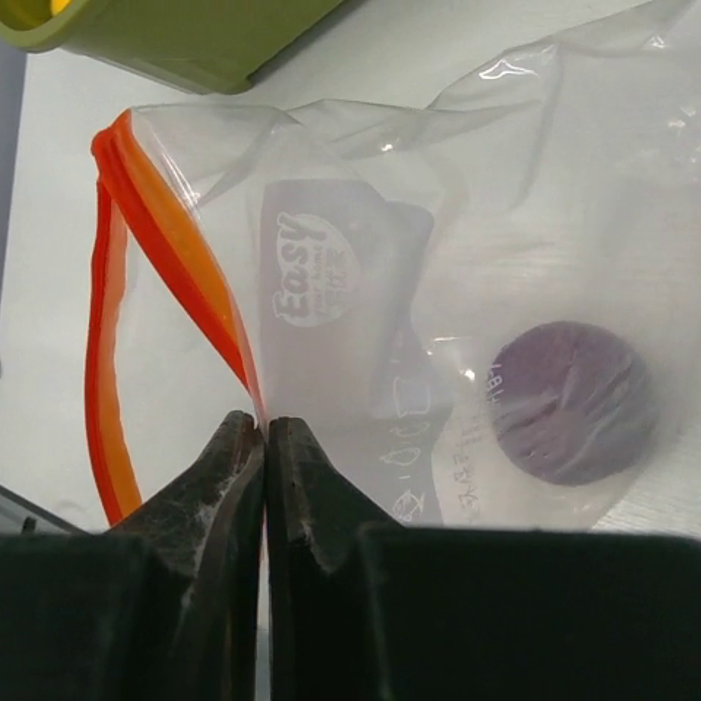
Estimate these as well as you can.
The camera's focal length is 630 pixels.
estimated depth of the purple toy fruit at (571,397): 32.6 centimeters.
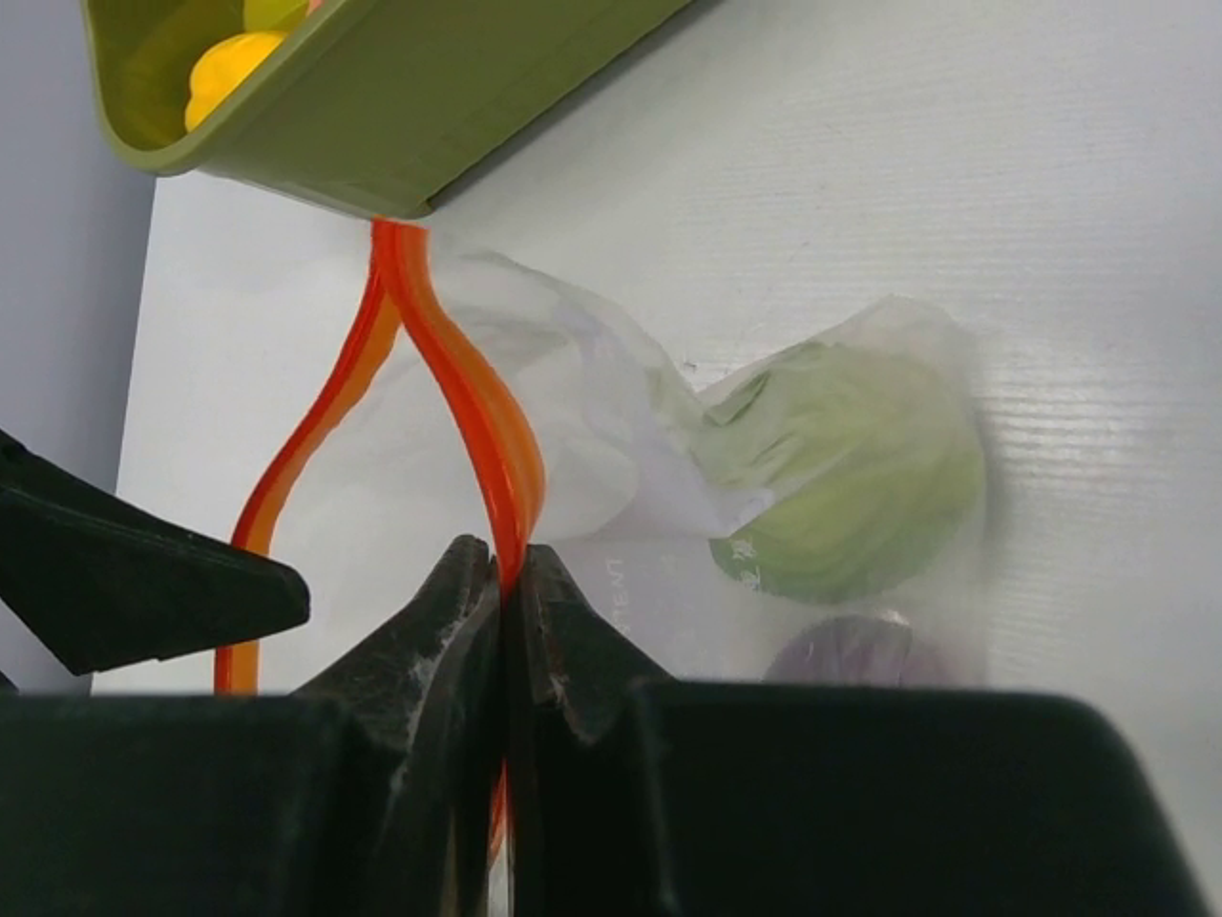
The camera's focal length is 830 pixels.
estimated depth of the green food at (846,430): 29.9 centimeters.
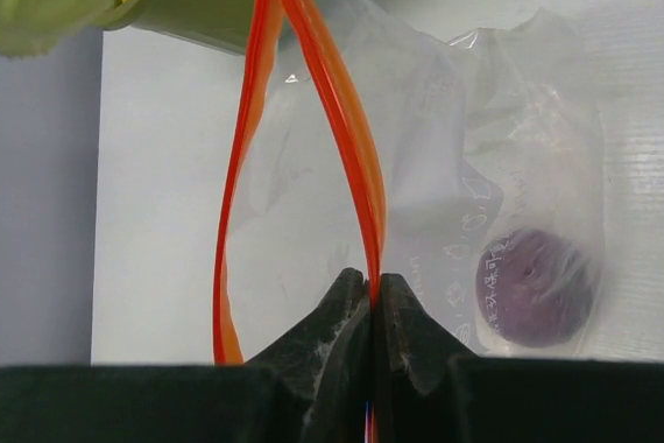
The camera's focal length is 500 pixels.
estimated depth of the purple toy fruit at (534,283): 35.1 centimeters.
